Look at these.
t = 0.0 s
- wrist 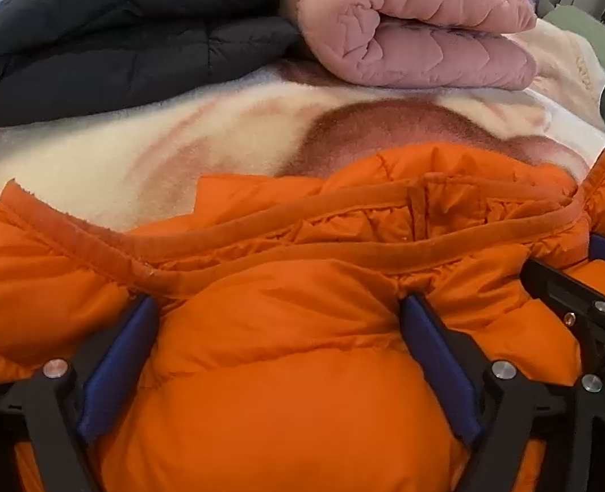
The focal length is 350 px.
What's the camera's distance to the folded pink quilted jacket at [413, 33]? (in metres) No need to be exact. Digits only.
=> 0.21
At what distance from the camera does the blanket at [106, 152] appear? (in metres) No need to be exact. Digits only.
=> 0.15
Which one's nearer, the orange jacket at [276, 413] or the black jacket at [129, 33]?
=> orange jacket
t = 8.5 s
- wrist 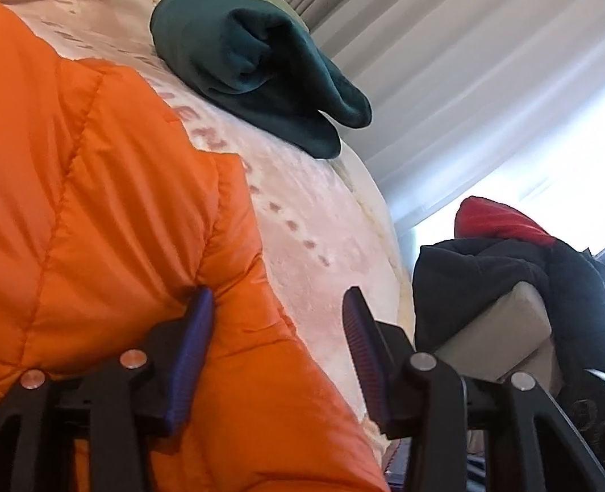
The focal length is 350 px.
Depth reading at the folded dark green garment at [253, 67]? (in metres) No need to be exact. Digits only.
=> 0.33
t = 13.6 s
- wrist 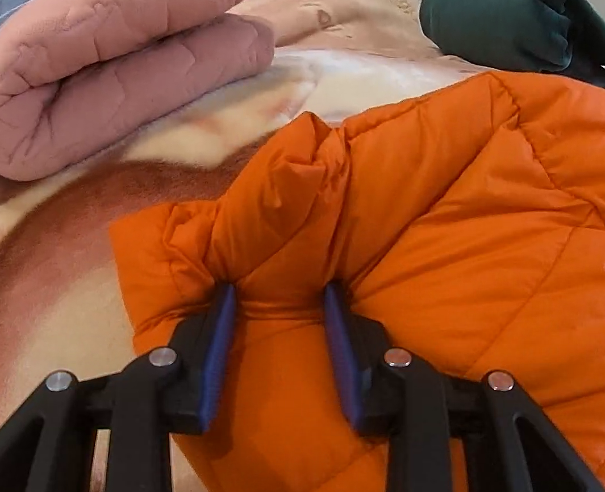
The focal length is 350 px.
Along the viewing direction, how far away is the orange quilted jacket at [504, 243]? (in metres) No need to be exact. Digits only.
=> 0.11
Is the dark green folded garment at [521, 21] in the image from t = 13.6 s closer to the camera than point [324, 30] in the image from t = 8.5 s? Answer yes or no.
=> Yes
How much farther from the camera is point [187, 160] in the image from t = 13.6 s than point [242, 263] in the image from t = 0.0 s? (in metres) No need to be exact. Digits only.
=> 0.07
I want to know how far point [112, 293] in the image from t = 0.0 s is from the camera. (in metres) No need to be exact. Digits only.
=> 0.10
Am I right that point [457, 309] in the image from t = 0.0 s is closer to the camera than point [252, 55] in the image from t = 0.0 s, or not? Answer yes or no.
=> Yes
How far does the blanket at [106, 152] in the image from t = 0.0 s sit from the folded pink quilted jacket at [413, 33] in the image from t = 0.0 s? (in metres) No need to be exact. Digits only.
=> 0.22
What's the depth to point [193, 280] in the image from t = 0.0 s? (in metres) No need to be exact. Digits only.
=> 0.11
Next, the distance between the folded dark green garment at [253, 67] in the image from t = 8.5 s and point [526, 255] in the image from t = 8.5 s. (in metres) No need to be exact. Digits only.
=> 0.58
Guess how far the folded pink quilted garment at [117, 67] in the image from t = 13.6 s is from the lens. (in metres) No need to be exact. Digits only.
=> 0.18
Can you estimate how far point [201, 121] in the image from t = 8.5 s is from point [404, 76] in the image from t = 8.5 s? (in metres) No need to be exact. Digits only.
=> 0.91
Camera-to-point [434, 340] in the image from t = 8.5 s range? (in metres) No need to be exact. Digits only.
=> 0.59
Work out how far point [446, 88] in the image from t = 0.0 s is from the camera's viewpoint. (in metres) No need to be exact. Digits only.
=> 0.23
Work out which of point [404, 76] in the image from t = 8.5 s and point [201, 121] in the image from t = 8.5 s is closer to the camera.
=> point [201, 121] in the image from t = 8.5 s
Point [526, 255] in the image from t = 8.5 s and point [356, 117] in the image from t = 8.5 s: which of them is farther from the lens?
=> point [526, 255] in the image from t = 8.5 s
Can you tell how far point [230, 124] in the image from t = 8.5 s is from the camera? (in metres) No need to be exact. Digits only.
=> 0.34
